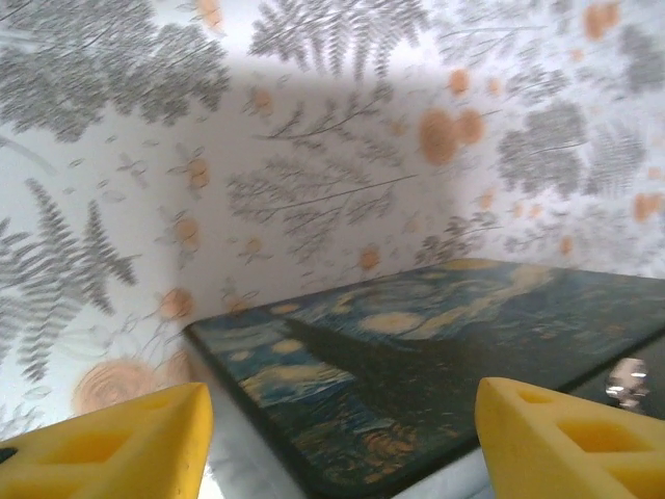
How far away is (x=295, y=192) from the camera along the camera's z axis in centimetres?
27.2

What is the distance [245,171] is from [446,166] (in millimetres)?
176

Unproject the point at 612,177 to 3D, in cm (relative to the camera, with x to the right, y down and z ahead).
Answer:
(33.4, -8.8, 48.4)

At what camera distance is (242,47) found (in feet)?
0.821

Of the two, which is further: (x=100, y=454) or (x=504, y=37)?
(x=504, y=37)

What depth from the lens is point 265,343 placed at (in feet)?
0.648

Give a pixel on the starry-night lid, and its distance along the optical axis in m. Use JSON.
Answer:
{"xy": [416, 349], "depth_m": 0.174}

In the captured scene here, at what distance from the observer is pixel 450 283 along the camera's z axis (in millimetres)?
275

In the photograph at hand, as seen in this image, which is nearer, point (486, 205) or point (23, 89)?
point (23, 89)

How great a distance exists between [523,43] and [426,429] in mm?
401

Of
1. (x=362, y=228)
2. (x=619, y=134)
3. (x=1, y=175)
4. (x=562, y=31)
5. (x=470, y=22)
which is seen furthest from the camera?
(x=619, y=134)

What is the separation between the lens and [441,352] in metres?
0.169

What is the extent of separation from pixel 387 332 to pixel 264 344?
2.37 inches

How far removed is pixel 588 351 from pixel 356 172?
190mm

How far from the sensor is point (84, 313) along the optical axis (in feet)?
0.698

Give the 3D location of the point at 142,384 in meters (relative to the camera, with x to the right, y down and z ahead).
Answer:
(-0.110, 0.076, 0.229)

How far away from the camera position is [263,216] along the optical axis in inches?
10.31

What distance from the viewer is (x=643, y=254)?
53.2 cm
